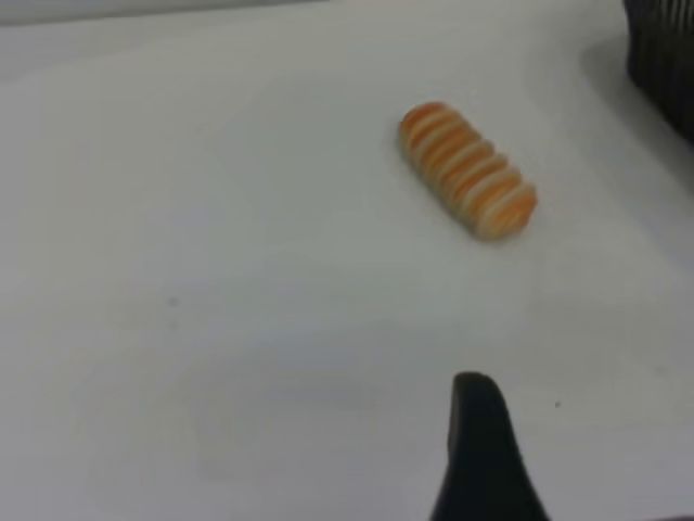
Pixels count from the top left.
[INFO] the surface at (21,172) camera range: 57.1 cm
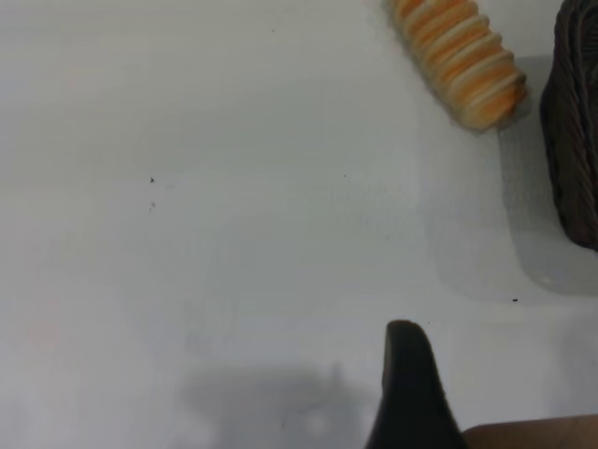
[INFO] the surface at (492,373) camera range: 42.0 cm
